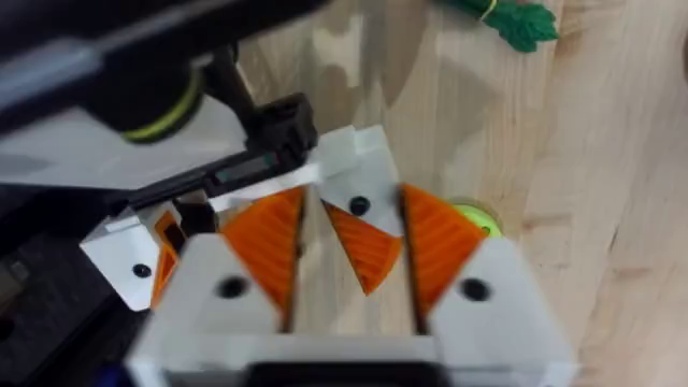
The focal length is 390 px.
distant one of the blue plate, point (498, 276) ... not found
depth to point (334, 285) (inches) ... 18.0
